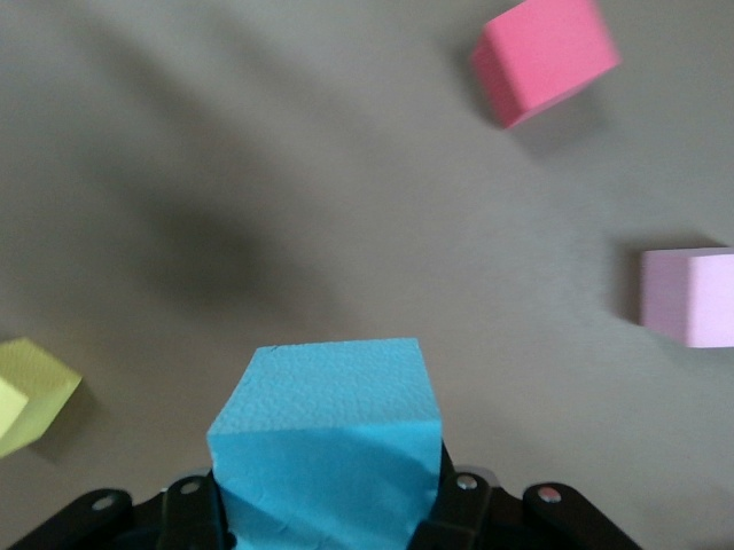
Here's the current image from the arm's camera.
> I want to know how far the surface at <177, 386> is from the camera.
Maybe 37.3 cm.
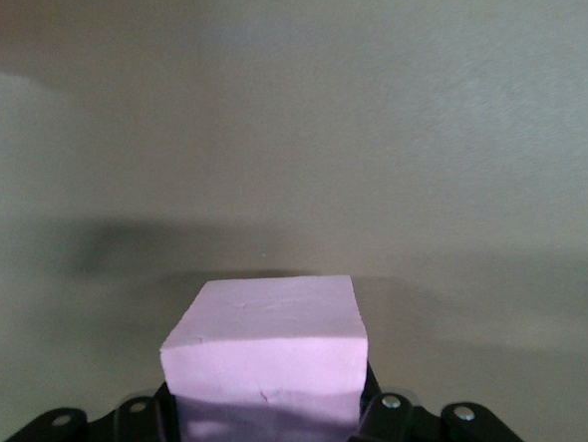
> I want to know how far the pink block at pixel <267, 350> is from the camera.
Maybe 11.3 cm.
